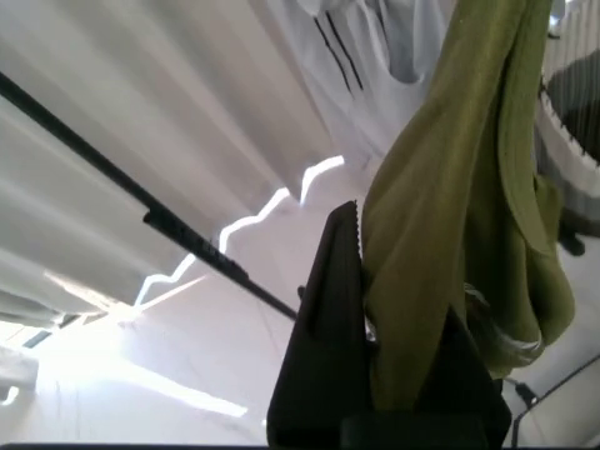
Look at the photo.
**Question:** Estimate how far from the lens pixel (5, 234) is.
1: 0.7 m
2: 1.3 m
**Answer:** 2

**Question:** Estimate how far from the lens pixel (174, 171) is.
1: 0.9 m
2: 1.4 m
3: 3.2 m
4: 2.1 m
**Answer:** 2

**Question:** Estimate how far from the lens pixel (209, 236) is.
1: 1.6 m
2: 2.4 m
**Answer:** 1

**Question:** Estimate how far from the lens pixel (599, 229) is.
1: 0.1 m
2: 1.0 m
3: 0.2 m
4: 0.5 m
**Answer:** 2

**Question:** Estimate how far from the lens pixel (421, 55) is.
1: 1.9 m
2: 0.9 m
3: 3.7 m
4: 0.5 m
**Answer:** 4

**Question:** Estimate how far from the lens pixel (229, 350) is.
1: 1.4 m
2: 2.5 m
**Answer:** 1

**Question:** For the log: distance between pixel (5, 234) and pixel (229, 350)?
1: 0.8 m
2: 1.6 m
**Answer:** 1

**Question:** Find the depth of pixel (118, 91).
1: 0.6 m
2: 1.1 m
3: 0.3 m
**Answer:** 2

